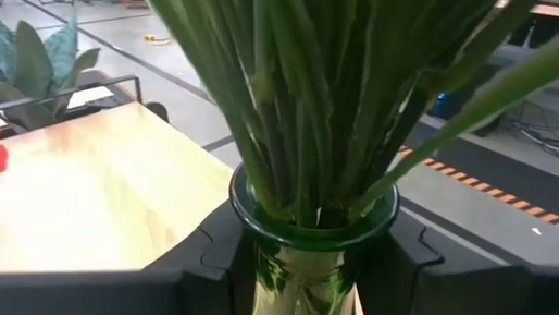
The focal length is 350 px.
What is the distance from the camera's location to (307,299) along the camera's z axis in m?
0.083

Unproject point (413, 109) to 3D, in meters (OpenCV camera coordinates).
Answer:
(0.025, -0.009, 0.064)

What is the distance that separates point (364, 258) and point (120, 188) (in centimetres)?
23.1

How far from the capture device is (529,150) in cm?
290.0

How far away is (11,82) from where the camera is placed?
1.197ft

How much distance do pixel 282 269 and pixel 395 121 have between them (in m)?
0.041

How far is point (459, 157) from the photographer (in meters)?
2.720

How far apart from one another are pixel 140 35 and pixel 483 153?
3.868 meters

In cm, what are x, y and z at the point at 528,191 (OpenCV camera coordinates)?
(170.3, 22.9, 243.7)

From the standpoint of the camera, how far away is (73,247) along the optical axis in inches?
8.51

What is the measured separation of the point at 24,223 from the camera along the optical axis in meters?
0.230

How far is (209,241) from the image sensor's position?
0.221 ft

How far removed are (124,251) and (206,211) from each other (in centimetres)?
5.9

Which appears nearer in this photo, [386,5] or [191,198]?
[386,5]

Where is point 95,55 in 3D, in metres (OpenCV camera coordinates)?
(-0.206, -0.114, 0.378)

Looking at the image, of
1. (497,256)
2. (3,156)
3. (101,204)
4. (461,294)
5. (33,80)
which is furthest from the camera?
(497,256)

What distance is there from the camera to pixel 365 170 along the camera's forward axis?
71 millimetres

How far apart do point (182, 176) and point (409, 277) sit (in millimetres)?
241

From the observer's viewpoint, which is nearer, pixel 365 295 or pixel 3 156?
pixel 365 295

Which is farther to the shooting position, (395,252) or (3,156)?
(3,156)

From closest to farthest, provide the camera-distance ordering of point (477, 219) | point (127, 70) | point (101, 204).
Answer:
point (101, 204)
point (477, 219)
point (127, 70)

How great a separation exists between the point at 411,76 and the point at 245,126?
0.102ft

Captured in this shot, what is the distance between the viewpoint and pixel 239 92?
0.205 ft
